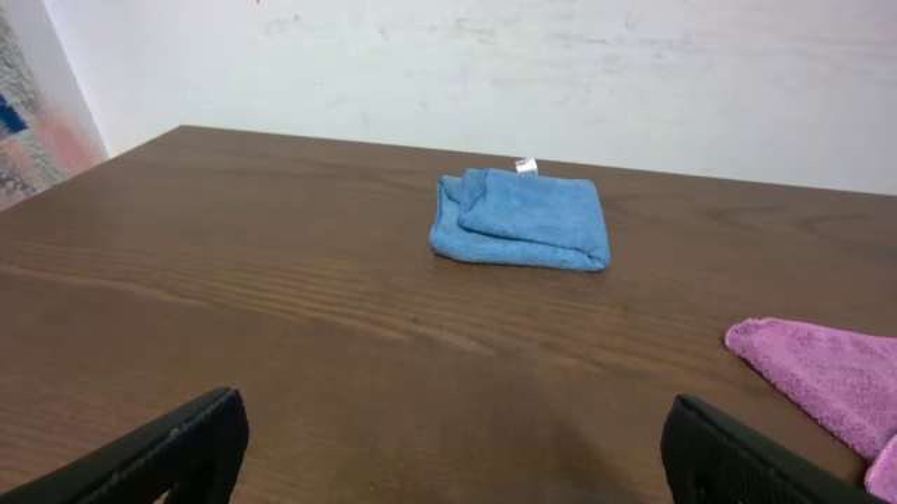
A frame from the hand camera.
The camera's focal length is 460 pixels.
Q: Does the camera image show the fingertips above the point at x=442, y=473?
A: Yes.
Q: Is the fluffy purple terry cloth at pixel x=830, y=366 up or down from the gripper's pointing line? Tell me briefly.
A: It's down in the gripper's frame.
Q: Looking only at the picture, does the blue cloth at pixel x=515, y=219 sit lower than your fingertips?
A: No.
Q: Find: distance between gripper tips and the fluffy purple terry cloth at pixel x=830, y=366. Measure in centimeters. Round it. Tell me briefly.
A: 34 cm.
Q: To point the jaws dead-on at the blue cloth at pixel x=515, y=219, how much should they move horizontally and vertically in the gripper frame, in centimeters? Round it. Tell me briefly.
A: Go 6 cm right and 8 cm down.
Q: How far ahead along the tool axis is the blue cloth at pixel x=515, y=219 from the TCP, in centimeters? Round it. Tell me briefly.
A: Roughly 32 cm ahead of the tips.
